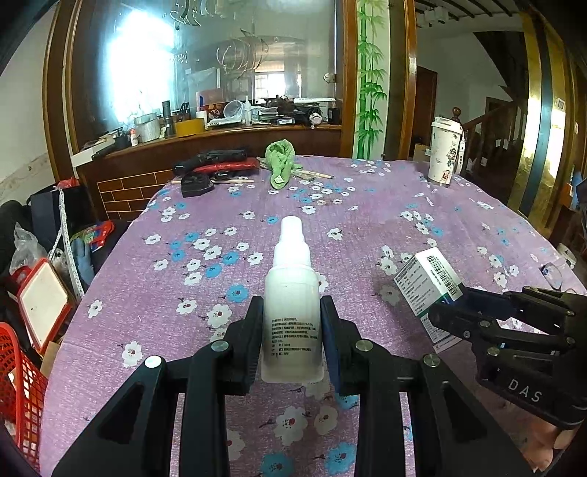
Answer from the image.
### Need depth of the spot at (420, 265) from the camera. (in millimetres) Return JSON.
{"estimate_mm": 144}

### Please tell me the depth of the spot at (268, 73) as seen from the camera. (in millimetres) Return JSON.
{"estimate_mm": 695}

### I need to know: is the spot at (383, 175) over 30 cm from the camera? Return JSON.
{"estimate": true}

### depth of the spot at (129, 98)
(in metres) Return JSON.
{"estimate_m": 0.665}

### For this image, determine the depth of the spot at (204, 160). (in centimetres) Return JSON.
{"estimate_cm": 46.2}

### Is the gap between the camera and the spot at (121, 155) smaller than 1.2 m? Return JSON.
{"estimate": true}

